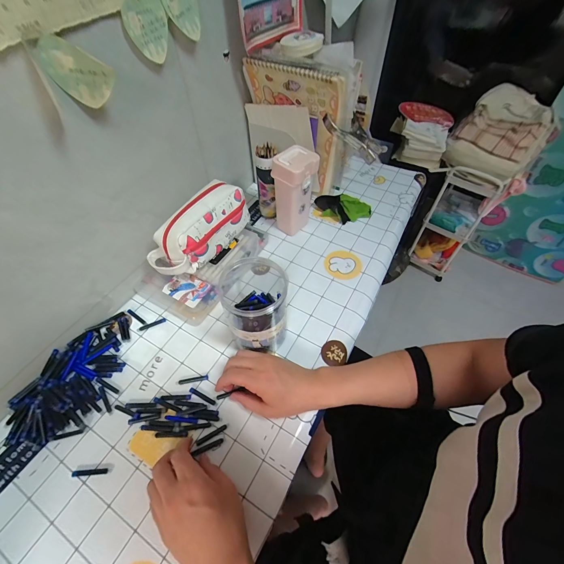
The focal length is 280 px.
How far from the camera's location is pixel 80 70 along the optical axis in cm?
33.2

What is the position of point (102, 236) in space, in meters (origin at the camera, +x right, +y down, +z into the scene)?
(-0.306, -0.078, 0.486)

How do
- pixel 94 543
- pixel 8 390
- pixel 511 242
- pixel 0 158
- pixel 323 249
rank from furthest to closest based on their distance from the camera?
pixel 511 242
pixel 323 249
pixel 8 390
pixel 94 543
pixel 0 158

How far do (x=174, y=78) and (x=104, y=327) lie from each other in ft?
1.452

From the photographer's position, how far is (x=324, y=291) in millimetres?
576

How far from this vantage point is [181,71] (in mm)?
469

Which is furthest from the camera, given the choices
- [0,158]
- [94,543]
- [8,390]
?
[8,390]

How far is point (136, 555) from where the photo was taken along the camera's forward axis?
1.128 ft

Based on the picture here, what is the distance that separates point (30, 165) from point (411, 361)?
0.559 meters

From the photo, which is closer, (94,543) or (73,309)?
(94,543)

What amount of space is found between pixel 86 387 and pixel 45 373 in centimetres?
6.9

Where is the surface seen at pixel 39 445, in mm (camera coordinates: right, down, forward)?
(-351, 237, 411)

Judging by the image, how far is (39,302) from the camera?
17.07 inches

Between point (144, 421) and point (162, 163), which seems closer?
point (144, 421)

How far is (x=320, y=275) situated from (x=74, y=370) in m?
0.471

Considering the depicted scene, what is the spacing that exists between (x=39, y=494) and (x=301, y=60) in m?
0.796

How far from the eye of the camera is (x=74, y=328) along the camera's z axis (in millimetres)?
493

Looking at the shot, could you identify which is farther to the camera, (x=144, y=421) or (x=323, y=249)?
(x=323, y=249)

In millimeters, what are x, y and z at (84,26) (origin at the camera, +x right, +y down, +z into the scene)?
(-230, -297, 331)

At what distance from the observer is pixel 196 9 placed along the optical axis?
435mm

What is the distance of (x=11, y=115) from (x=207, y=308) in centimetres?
36.3

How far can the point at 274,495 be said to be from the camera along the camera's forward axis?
1.260 ft

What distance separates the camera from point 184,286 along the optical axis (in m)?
0.552
